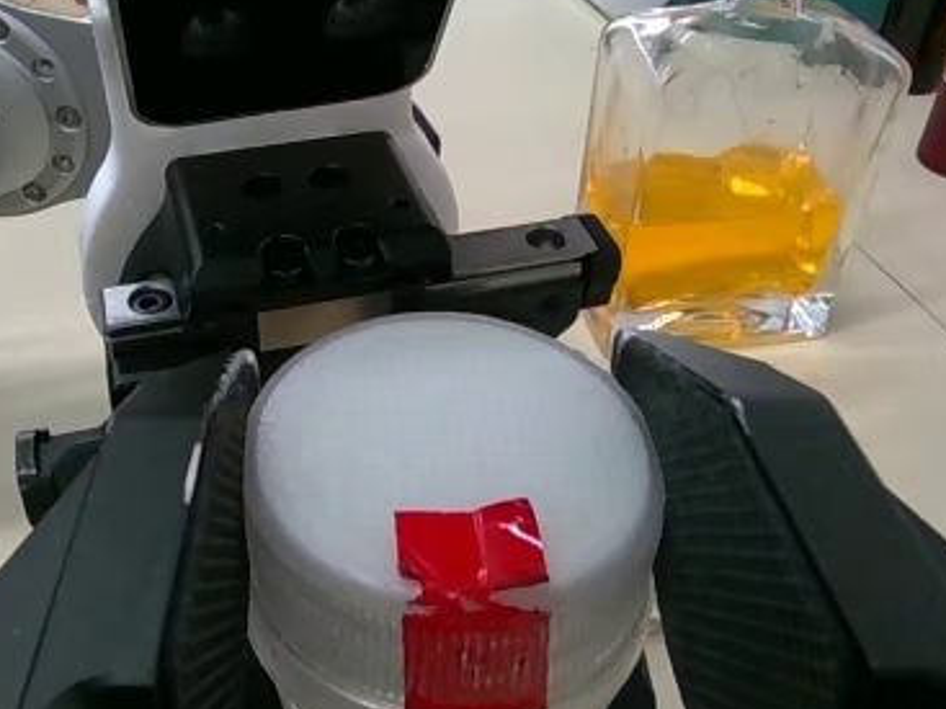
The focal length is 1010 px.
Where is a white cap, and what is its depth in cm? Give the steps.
Location: (454, 493)
Endpoints: (248, 536), (658, 536)
Size in the image = 658 - 248 = 410 px
True size ≈ 3.3 cm
Distance = focal length × true size / size in the image = 1010 × 3.3 / 410 = 8.1 cm
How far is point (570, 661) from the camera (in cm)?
7.9
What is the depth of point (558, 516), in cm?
8.1
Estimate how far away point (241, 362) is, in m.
0.092
